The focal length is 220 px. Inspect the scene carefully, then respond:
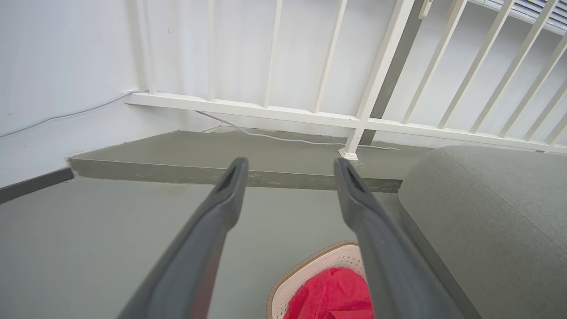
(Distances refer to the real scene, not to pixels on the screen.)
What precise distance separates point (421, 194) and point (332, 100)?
584 millimetres

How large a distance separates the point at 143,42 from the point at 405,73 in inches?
39.44

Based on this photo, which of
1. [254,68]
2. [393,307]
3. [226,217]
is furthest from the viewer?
[254,68]

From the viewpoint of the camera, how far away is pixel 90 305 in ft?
1.351

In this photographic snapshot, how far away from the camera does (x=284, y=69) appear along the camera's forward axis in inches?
36.80

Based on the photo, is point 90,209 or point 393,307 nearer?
point 393,307

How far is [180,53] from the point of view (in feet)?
2.447

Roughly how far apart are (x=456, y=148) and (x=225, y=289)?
703 millimetres

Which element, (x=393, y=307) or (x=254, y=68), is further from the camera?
(x=254, y=68)

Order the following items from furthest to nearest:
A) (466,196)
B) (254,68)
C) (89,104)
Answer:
(254,68), (89,104), (466,196)

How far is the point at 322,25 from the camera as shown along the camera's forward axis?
860 millimetres

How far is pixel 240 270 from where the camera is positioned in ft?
1.742

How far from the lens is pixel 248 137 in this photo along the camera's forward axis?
0.942 m

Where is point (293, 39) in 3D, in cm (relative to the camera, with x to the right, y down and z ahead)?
(4.3, -45.5, 87.5)

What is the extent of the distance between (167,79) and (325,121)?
586 mm

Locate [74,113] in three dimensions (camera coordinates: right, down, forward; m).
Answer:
(-0.602, -0.111, 0.598)

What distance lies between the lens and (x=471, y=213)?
47.1 centimetres

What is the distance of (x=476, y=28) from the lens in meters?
0.828

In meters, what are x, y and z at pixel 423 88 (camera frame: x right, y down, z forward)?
(0.525, -0.237, 0.799)

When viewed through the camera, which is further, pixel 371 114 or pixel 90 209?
pixel 371 114

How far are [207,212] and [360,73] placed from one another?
3.449 ft

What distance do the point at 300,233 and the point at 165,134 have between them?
634mm

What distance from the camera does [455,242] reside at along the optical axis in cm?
49.3
